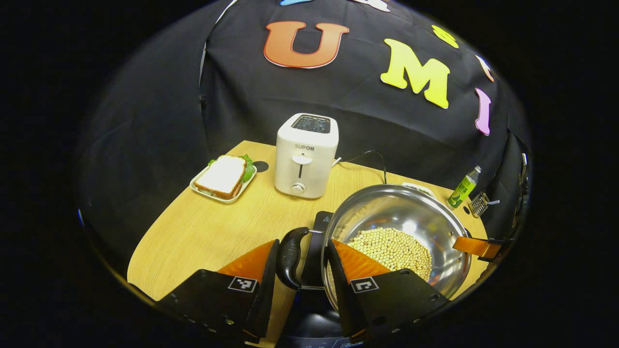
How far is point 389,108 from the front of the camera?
450mm

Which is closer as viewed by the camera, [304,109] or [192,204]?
[192,204]

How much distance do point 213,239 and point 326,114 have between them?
520mm

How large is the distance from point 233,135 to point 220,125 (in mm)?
84

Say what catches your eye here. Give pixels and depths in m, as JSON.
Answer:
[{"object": "sandwich plate", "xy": [223, 177], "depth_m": 0.308}, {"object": "steel pot", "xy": [387, 208], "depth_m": 0.217}, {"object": "white toaster", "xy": [305, 154], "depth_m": 0.278}, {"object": "black induction cooktop", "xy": [321, 224], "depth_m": 0.245}]

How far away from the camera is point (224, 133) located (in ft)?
1.857

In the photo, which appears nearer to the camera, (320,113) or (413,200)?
(413,200)

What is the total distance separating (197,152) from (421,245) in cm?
80.7

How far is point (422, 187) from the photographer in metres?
0.432

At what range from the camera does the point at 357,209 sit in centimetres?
20.2

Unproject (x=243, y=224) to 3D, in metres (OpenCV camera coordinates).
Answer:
(-0.125, 0.103, 0.263)

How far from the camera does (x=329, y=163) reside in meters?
0.299

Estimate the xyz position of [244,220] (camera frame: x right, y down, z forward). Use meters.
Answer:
(-0.124, 0.097, 0.272)

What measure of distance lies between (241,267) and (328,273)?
2.74 inches

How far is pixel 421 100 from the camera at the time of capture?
401mm

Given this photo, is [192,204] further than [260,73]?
No

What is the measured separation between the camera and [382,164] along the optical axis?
1.864 ft

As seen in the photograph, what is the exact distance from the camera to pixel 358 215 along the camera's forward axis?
0.207m
